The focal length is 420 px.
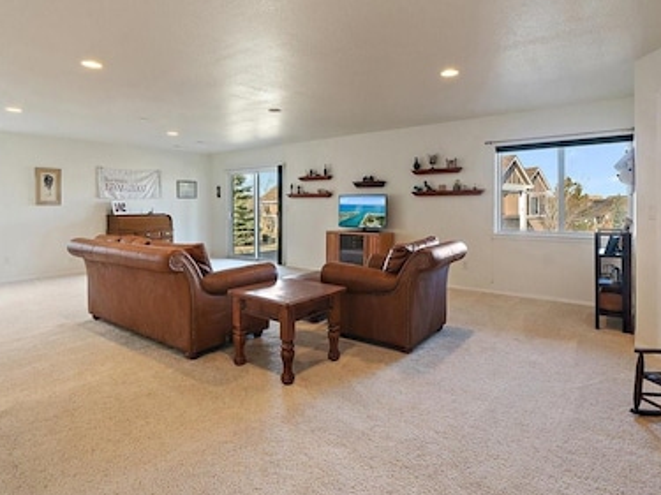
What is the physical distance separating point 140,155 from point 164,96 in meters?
4.43

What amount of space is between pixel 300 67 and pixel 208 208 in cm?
674

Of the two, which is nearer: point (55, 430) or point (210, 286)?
point (55, 430)

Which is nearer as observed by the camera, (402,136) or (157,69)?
(157,69)

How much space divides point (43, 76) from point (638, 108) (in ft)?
17.0

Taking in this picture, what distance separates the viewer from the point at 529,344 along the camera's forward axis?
143 inches

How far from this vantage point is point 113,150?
7824mm

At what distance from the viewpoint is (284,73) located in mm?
3581

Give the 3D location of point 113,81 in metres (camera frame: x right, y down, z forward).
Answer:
(-2.05, -1.59, 3.83)

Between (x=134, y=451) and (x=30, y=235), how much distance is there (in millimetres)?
6389

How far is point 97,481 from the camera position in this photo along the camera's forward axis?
77.7 inches

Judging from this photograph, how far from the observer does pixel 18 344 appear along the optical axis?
12.4ft

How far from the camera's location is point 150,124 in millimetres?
5900

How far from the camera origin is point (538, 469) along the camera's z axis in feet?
6.57

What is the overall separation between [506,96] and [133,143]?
21.9 ft

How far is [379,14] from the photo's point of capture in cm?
243

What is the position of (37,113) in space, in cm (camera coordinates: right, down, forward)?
(-369, -172, 517)

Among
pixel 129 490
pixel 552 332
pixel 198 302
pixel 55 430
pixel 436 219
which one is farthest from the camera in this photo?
pixel 436 219

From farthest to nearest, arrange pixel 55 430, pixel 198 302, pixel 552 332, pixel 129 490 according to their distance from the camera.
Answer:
pixel 552 332 → pixel 198 302 → pixel 55 430 → pixel 129 490

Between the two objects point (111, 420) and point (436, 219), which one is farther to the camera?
point (436, 219)

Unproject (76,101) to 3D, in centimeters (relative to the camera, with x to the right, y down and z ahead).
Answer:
(-282, -165, 453)

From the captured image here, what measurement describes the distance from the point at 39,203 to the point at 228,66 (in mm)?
5492

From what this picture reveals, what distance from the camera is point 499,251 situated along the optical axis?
18.4 ft
